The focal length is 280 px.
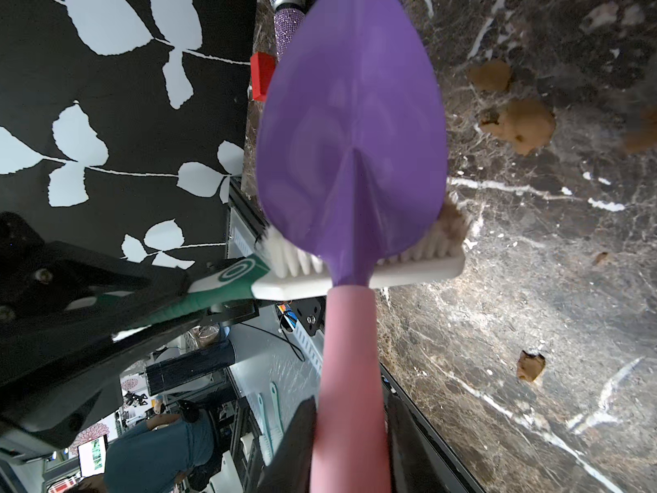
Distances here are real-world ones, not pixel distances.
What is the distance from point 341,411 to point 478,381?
8.63 inches

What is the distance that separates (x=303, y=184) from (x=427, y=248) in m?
0.05

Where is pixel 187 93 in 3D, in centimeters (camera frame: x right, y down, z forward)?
(-26.1, -26.4, 54.1)

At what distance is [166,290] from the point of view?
128 millimetres

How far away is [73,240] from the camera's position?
1.876 ft

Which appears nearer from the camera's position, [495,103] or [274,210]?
[274,210]

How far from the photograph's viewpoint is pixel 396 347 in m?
0.31

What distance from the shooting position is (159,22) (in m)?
0.47

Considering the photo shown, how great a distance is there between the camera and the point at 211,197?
2.191 ft

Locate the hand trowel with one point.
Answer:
[353,141]

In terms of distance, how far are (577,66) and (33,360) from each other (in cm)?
30.8

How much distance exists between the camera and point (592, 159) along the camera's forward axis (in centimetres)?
16.3

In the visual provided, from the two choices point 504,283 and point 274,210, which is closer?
point 274,210

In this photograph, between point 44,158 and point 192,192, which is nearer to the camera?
point 44,158

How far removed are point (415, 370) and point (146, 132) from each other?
0.59 metres

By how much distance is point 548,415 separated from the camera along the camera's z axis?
195 mm

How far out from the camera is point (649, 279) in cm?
14.7

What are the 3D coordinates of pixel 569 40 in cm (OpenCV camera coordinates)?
(15.2, -12.0, 16.6)
